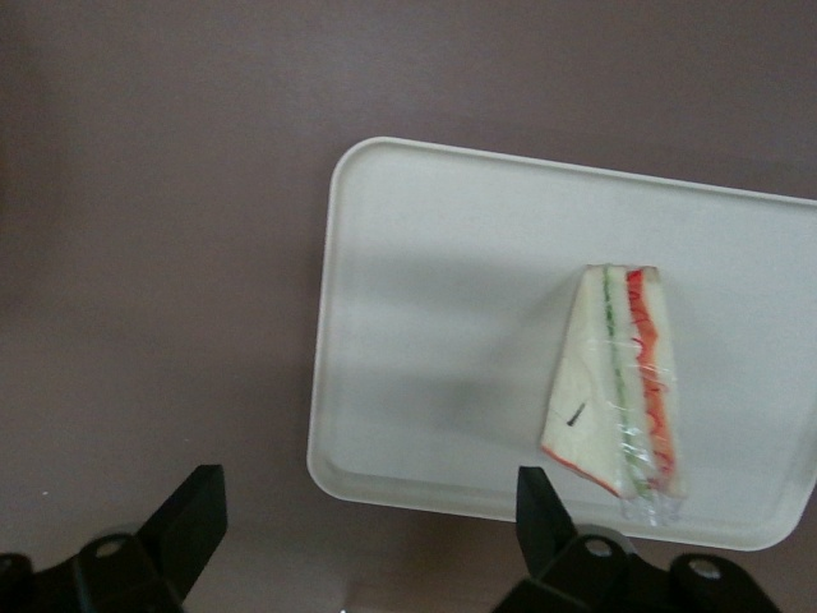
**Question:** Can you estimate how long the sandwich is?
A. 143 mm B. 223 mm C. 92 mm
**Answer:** A

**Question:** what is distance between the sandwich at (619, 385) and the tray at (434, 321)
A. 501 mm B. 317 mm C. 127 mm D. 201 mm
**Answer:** C

